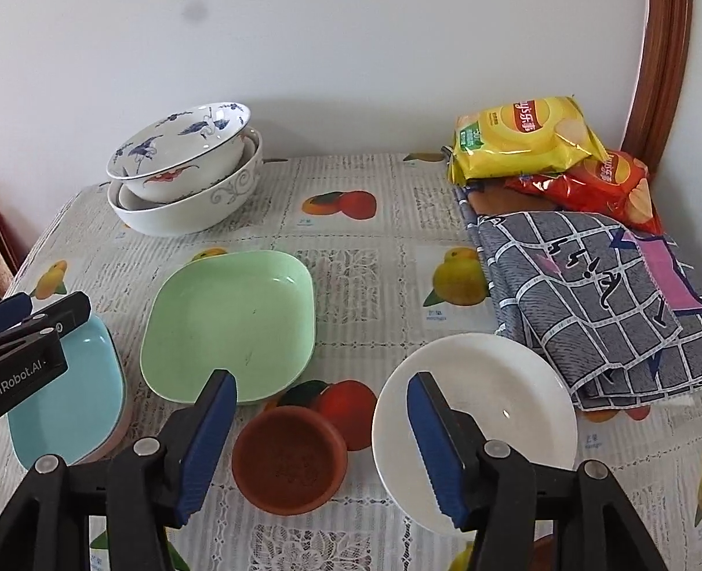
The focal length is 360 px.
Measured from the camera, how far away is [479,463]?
0.07 meters

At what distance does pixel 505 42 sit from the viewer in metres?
0.36

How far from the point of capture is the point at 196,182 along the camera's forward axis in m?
0.33

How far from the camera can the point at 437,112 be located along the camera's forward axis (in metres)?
0.44

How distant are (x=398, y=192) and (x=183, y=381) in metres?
0.31

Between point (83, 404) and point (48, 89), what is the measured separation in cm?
51.2

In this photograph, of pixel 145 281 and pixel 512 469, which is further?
pixel 145 281

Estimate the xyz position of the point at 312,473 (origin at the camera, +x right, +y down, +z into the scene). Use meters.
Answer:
(-0.023, 0.120, 0.204)

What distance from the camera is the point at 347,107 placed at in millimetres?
440

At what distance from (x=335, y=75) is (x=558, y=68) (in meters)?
0.32

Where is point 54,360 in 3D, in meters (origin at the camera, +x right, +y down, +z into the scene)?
(-0.122, 0.032, 0.108)

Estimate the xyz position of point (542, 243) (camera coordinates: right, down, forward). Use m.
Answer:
(0.173, -0.038, 0.288)

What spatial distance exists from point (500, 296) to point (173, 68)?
485mm

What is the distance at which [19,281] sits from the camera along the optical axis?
35.0cm

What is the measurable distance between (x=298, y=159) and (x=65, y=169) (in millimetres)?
438

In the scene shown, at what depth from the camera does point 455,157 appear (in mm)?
372

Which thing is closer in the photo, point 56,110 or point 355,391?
point 355,391

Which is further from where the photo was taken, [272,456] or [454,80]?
[454,80]

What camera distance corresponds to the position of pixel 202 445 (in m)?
0.08

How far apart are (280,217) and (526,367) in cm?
29.1

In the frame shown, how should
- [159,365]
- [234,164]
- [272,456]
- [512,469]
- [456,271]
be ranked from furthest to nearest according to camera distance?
[234,164] > [456,271] > [159,365] > [272,456] > [512,469]

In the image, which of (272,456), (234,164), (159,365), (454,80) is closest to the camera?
(272,456)

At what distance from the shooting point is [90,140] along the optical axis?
0.44 meters
